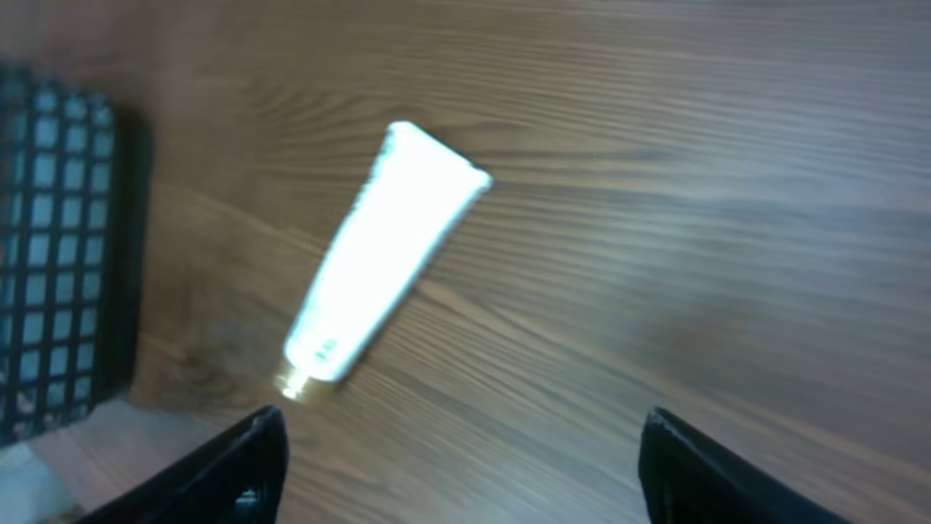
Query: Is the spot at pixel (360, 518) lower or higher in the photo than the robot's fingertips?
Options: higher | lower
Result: lower
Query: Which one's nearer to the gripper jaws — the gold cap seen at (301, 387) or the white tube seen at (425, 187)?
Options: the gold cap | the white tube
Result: the white tube
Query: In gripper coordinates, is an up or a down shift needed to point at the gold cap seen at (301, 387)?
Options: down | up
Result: down
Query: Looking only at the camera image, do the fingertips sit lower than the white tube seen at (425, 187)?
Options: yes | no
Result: yes
